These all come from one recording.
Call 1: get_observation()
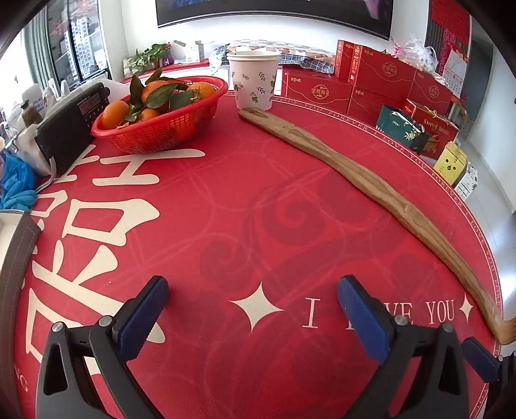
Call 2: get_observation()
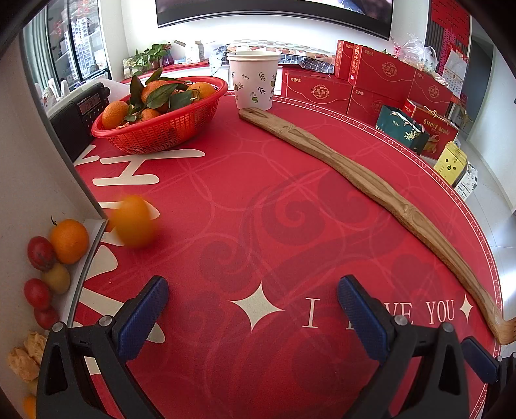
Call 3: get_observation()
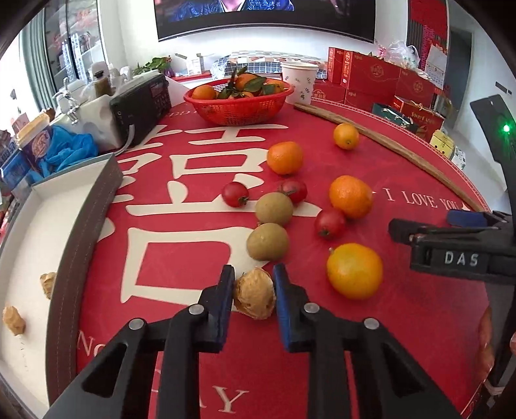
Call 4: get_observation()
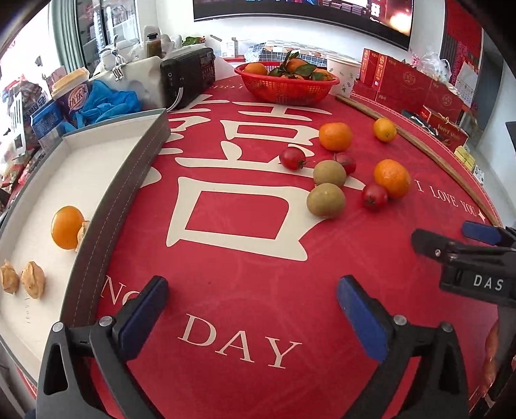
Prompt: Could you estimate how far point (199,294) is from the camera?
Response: I'd say 10.7 cm.

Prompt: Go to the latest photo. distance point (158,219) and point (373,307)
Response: It comes to 15.0 cm.

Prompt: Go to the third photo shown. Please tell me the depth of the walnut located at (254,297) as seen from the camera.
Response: Roughly 9.5 cm.

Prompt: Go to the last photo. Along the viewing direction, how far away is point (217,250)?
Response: The camera is 12.6 cm from point (217,250).

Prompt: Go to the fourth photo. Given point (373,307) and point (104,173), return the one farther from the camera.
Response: I think point (104,173).

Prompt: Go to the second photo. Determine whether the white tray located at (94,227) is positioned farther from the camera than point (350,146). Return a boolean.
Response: false

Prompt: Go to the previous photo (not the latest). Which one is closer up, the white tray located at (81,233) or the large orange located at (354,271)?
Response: That's the large orange.

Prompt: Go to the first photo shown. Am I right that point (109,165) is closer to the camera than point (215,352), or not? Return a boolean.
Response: false

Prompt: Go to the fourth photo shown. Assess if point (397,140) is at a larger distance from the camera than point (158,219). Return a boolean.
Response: true

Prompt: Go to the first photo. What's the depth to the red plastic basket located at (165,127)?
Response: Maybe 16.1 cm.

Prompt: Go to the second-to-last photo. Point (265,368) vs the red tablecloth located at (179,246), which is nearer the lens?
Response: Pretty sure it's point (265,368).

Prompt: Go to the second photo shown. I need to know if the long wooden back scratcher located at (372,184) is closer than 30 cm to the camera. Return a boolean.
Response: true

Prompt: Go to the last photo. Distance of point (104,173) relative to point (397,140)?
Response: I'd say 40.0 cm.

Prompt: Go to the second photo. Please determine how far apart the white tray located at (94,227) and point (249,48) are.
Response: Looks like 142.5 cm.

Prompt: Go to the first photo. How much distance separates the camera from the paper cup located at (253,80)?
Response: The depth is 21.7 cm.

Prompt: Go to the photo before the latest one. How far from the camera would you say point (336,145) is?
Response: It's 24.0 cm away.

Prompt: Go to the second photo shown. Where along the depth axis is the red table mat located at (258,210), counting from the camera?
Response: It's 14.7 cm away.

